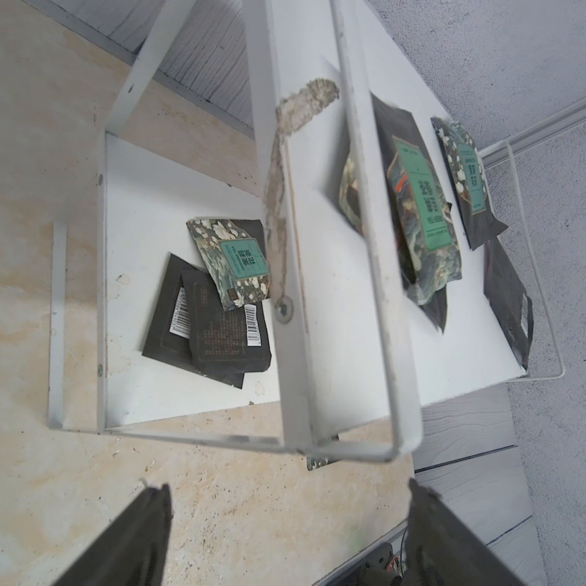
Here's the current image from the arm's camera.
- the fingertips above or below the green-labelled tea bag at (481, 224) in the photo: below
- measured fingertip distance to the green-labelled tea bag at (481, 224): 22.1 centimeters
